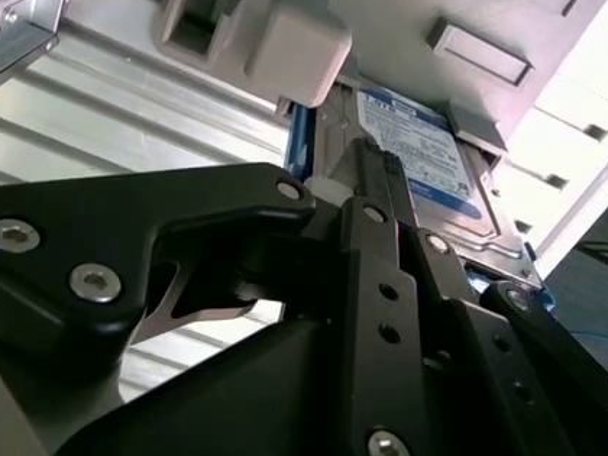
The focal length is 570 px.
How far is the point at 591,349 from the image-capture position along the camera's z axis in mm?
1581

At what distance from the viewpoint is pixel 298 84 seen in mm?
190

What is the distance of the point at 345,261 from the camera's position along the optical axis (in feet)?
0.333

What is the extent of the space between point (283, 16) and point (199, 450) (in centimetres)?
14.6

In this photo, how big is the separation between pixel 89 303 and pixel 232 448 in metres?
0.025

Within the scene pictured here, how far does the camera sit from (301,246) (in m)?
0.116

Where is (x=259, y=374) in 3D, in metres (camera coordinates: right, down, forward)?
(-0.006, 0.019, 0.077)

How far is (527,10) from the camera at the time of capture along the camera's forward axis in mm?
301

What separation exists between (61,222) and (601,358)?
1.788 metres

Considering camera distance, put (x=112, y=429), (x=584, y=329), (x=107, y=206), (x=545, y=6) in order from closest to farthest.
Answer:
(x=112, y=429), (x=107, y=206), (x=545, y=6), (x=584, y=329)

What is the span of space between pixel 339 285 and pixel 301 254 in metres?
0.021

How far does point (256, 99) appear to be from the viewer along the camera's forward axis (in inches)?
13.70

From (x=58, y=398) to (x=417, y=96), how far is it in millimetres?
295

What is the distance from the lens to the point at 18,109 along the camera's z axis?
35.9 cm

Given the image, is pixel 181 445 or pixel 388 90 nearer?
pixel 181 445

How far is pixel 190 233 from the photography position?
0.319 ft

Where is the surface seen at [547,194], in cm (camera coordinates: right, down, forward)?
(16.3, -2.2, 37.6)

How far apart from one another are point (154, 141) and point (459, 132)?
0.623ft

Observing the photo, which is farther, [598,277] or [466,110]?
[598,277]

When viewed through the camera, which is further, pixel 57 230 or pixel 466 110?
pixel 466 110

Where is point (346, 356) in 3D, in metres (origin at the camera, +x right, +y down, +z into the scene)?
(0.006, 0.017, 0.077)

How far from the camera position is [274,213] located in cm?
11.2

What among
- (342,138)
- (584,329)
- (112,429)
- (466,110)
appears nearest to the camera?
(112,429)
